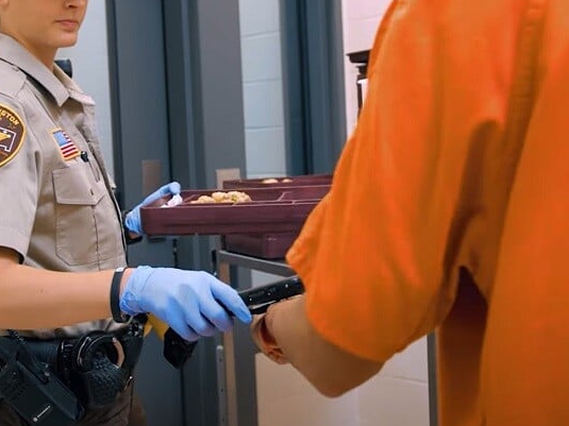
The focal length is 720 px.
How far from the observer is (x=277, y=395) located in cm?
246

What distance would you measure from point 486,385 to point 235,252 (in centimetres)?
130

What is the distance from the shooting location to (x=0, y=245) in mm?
962

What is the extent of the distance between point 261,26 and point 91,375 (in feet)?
5.59

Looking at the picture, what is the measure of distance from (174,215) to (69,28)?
0.37 m

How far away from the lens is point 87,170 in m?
1.19

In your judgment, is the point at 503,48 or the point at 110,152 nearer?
the point at 503,48

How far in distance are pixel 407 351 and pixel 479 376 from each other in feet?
6.30

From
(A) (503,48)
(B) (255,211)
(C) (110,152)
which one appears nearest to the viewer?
(A) (503,48)

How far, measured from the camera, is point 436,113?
55 cm

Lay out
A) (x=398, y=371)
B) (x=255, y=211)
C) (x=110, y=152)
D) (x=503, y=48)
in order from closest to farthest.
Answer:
(x=503, y=48) → (x=255, y=211) → (x=110, y=152) → (x=398, y=371)

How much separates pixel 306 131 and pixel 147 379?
3.51ft

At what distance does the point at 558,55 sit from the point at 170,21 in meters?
1.75

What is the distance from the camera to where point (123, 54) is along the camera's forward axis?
203 centimetres

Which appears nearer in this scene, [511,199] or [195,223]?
[511,199]

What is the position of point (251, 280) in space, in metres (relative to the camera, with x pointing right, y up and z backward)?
(-0.11, -0.22, -2.38)

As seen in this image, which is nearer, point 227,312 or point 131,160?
point 227,312

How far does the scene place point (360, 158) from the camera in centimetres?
58

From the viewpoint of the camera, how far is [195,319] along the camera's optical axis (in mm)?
971

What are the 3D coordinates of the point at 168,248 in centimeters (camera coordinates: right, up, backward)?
(-35, -11, -216)

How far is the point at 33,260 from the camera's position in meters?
1.10

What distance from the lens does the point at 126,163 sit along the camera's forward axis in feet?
6.72

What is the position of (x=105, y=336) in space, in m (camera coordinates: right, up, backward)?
(-0.29, -0.20, -1.16)
